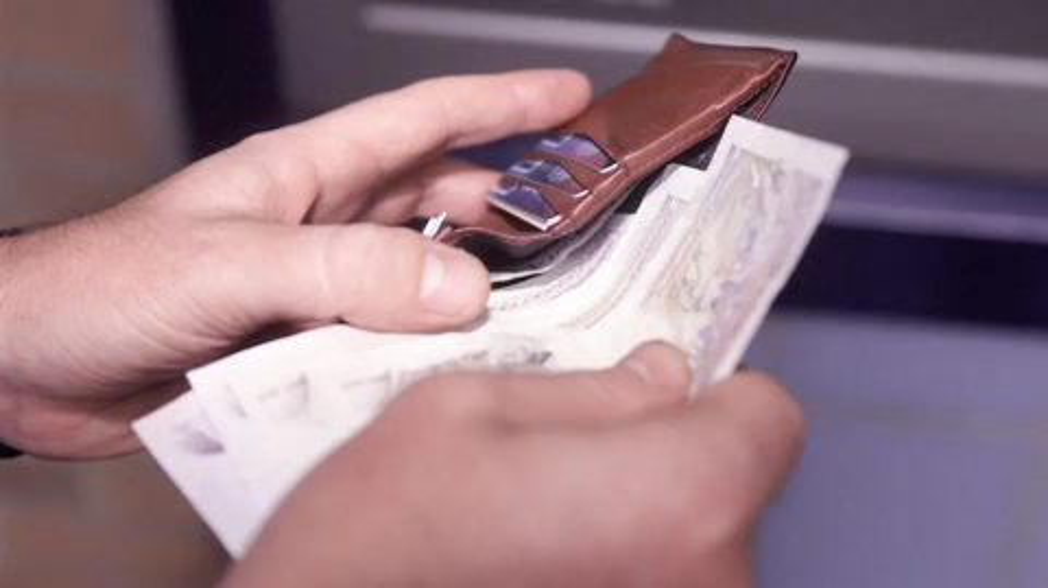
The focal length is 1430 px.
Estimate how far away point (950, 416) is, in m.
0.410
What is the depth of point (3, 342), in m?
0.321
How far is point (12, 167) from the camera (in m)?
0.431
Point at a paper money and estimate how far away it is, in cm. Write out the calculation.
Location: (529, 322)
Endpoints: (169, 473), (843, 165)
Span in pixels = √((843 − 169)² + (473 − 165)²) = 741 px
True span ≈ 14.5 cm
Depth = focal length × true span / span in pixels = 1430 × 14.5 / 741 = 28.0 cm
